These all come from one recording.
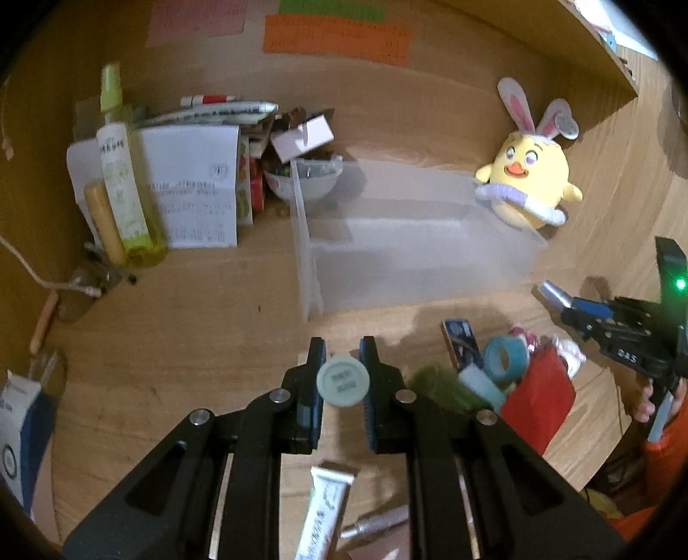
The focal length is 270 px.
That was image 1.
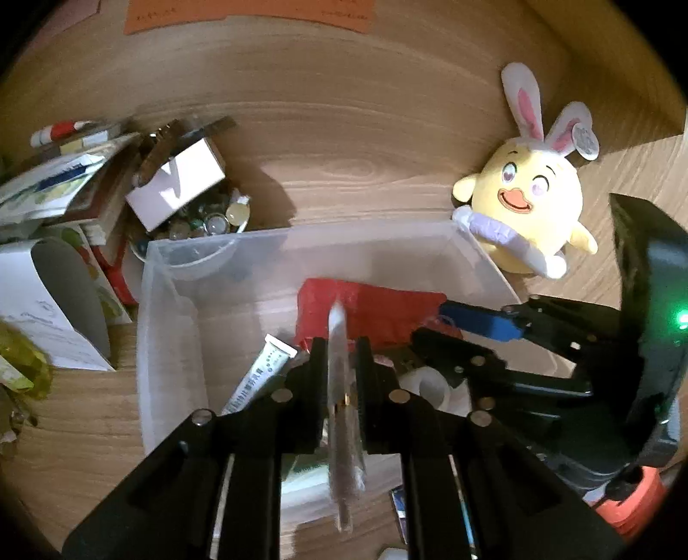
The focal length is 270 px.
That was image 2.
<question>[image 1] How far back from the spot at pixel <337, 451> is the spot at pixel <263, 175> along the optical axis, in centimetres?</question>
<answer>15.5</answer>
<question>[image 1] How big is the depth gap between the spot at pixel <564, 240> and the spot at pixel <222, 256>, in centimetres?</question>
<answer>11.0</answer>
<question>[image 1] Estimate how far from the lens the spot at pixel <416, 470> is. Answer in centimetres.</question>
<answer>4.8</answer>
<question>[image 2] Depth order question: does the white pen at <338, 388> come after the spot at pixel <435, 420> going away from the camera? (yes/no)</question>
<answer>yes</answer>
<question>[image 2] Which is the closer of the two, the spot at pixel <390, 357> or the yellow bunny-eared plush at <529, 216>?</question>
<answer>spot at pixel <390, 357></answer>
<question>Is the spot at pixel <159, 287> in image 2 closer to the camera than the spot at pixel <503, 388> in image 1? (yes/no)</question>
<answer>yes</answer>
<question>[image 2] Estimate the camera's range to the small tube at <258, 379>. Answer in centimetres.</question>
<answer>16.2</answer>
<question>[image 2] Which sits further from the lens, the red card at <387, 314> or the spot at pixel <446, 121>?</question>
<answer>spot at pixel <446, 121></answer>
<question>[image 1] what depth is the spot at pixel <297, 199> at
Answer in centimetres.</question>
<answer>20.3</answer>
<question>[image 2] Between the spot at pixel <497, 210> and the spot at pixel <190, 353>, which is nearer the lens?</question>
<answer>spot at pixel <190, 353></answer>
